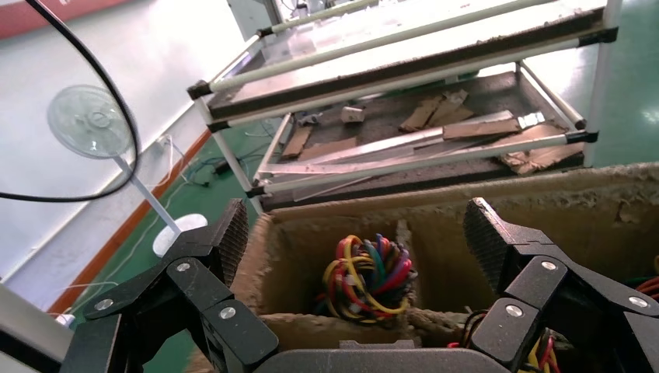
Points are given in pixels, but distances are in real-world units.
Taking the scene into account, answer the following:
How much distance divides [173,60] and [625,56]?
3.166m

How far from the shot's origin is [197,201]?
2.425 meters

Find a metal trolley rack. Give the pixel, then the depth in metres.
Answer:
[412,102], 1.564 metres

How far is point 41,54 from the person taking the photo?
180.4cm

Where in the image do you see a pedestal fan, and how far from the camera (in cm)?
(88, 120), 152.5 cm

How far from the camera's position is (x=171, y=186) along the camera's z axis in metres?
2.723

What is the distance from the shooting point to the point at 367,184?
1206mm

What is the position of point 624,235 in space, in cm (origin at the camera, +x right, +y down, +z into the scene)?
(19.3, 3.0, 22.1)

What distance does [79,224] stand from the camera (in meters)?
1.988

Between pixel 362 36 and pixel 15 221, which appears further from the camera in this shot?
pixel 15 221

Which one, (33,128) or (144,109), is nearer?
(33,128)

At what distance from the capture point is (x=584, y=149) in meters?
0.967

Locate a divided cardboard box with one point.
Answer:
(343, 234)

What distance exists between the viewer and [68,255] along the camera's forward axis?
192.5 centimetres

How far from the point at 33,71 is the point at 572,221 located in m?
2.409

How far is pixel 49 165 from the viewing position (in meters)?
1.836

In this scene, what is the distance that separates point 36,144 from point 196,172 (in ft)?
3.595

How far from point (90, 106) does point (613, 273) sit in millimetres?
1890

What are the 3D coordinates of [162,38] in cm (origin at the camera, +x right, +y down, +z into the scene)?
(-131.3, -117.7, 261.0)
